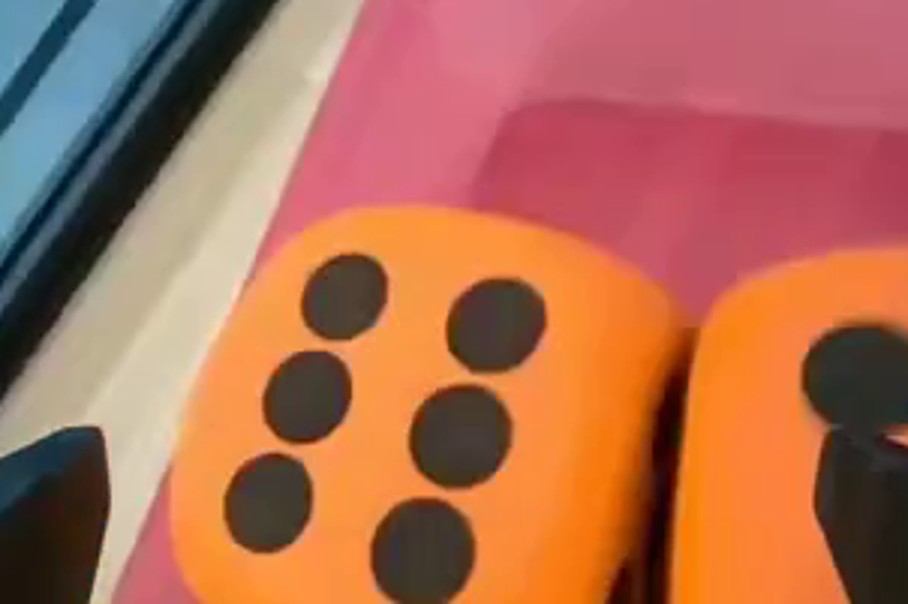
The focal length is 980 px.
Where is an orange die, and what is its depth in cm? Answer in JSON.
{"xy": [416, 476], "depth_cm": 17.3}
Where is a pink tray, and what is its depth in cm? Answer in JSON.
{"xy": [735, 79], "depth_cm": 26.0}
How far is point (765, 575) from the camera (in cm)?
14.8
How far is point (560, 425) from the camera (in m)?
0.168
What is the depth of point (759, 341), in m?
0.165
